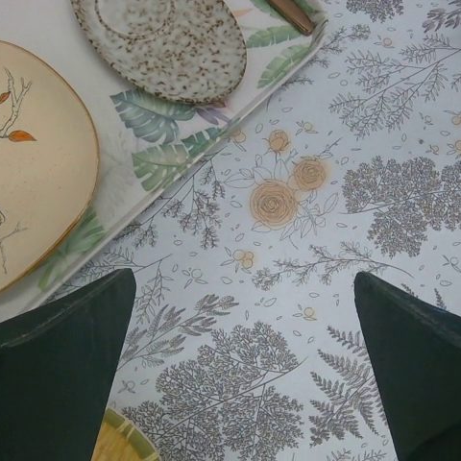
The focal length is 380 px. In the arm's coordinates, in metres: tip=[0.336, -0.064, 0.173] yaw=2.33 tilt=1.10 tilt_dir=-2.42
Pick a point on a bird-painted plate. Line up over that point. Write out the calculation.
Bird-painted plate: pixel (22, 144)
Going straight down, the gripper lands at: (232, 298)
Offset right in the image ≈ -0.166 m
Offset up in the image ≈ 0.117 m
Image right, in the arm's axes = (cos(yaw), sin(yaw)) = (cos(2.33), sin(2.33)) = (-0.688, 0.725)
Image up, in the arm's axes = (-sin(yaw), cos(yaw)) = (-0.725, -0.688)
Move = offset right × image right + offset up × image up = -0.166 × (-0.688, 0.725) + 0.117 × (-0.725, -0.688) = (0.029, -0.201) m
Target = tip + move = (0.336, -0.064) + (0.029, -0.201) = (0.365, -0.265) m
Length of the move = √(0.029² + (-0.201)²) = 0.203 m
Lined up before the move (within 0.02 m)? 0.203 ≥ 0.02, so no
